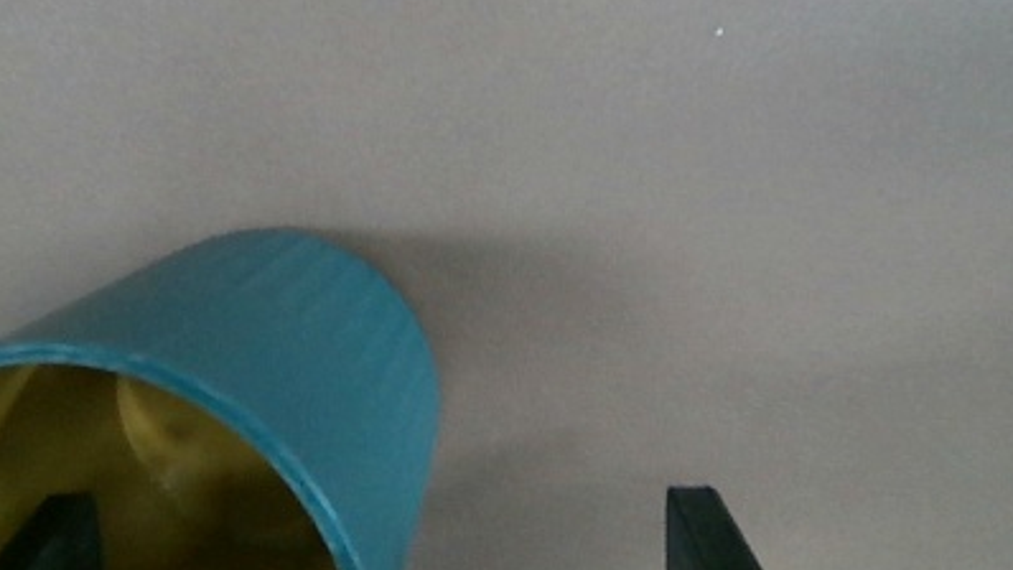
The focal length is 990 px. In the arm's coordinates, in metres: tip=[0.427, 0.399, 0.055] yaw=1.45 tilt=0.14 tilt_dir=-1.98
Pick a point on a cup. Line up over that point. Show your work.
Cup: at (240, 403)
Where the gripper would land: (384, 510)
Error right in the image ≈ -0.011 m
Error up in the image ≈ 0.031 m
Image right, in the arm's axes = (cos(yaw), sin(yaw)) = (cos(1.45), sin(1.45)) = (0.121, 0.993)
Image up, in the arm's axes = (-sin(yaw), cos(yaw)) = (-0.993, 0.121)
Move = error right * image right + error up * image up = -0.011 * (0.121, 0.993) + 0.031 * (-0.993, 0.121) = (-0.032, -0.007) m
Target = tip + move = (0.427, 0.399) + (-0.032, -0.007) = (0.395, 0.392) m
Distance to move = sqrt((-0.032)^2 + (-0.007)^2) = 0.033 m
Lined up before the move (within 0.02 m)? 0.033 >= 0.02, so no
